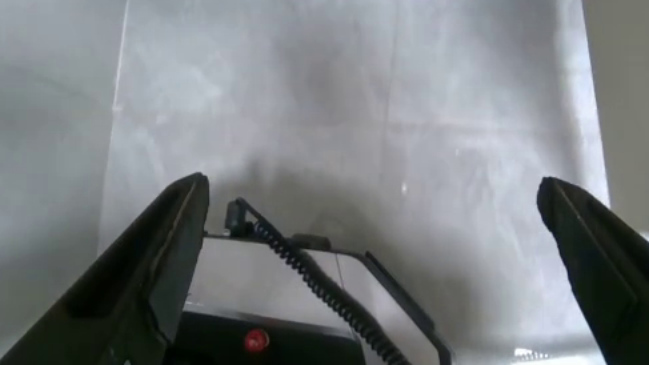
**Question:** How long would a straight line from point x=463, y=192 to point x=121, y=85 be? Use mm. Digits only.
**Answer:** 691

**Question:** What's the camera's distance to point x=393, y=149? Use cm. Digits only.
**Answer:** 74.4

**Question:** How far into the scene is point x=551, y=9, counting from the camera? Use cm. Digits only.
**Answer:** 68.0

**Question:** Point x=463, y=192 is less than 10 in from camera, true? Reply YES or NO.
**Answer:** NO

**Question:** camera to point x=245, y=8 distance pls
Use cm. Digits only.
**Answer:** 83.1

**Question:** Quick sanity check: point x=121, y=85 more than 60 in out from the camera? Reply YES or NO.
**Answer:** NO

